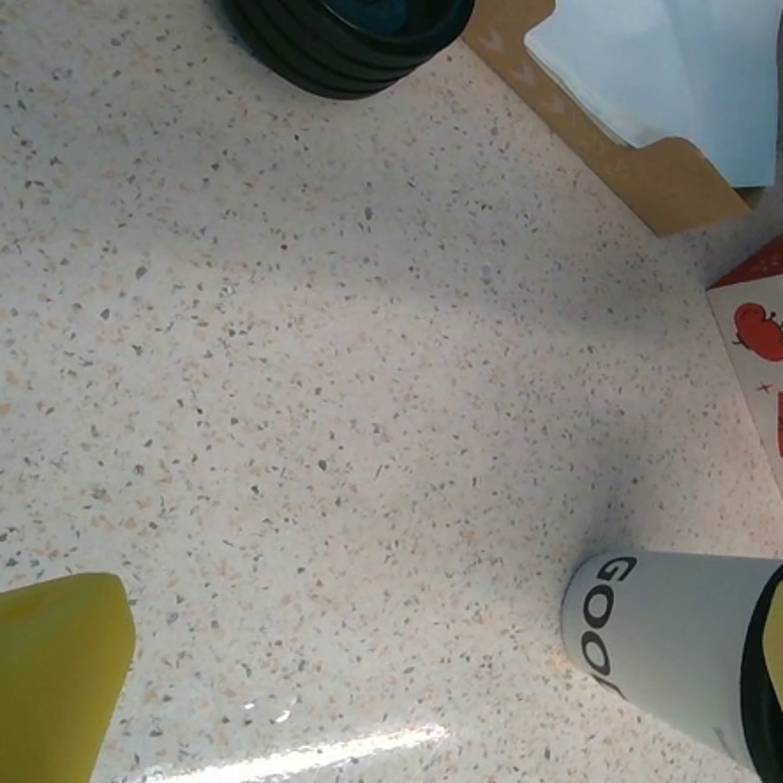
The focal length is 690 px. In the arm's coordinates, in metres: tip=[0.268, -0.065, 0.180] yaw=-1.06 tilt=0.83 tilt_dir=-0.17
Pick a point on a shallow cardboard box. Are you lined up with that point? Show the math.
Shallow cardboard box: pixel (667, 178)
Going straight down, the gripper lands at: (165, 514)
Error right in the picture ~ 0.223 m
Error up in the picture ~ 0.161 m
Picture right, in the arm's axes = (cos(yaw), sin(yaw)) = (cos(-1.06), sin(-1.06)) = (0.489, -0.872)
Picture up, in the arm's axes = (-sin(yaw), cos(yaw)) = (0.872, 0.489)
Move = error right * picture right + error up * picture up = 0.223 * (0.489, -0.872) + 0.161 * (0.872, 0.489) = (0.249, -0.116) m
New position = tip + move = (0.268, -0.065) + (0.249, -0.116) = (0.517, -0.181) m
Length of the move = sqrt(0.249**2 + (-0.116)**2) = 0.275 m
Lined up (within 0.02 m)? 0.275 >= 0.02, so no
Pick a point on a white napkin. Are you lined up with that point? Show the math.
White napkin: pixel (658, 37)
Going straight down, the gripper lands at: (165, 514)
Error right in the picture ~ 0.215 m
Error up in the picture ~ 0.233 m
Picture right, in the arm's axes = (cos(yaw), sin(yaw)) = (cos(-1.06), sin(-1.06)) = (0.489, -0.872)
Picture up, in the arm's axes = (-sin(yaw), cos(yaw)) = (0.872, 0.489)
Move = error right * picture right + error up * picture up = 0.215 * (0.489, -0.872) + 0.233 * (0.872, 0.489) = (0.308, -0.074) m
New position = tip + move = (0.268, -0.065) + (0.308, -0.074) = (0.576, -0.139) m
Length of the move = sqrt(0.308**2 + (-0.074)**2) = 0.317 m
Lined up (within 0.02 m)? 0.317 >= 0.02, so no
